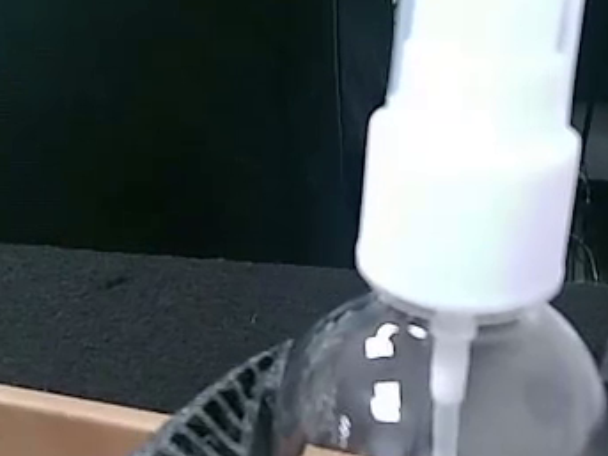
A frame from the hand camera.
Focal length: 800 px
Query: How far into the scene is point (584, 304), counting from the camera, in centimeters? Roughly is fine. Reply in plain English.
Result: Point (584, 304) lies at roughly 26cm from the camera.
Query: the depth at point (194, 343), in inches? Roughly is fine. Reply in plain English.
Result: Point (194, 343) sits 10in from the camera.
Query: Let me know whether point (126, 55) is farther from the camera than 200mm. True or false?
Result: True.
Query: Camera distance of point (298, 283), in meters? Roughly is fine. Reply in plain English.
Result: From where the picture was taken, point (298, 283) is about 0.29m away.
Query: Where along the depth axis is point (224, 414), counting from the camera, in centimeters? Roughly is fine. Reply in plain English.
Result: From the lens, point (224, 414) is about 11cm away.
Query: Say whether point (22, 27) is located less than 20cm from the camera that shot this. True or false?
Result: False.
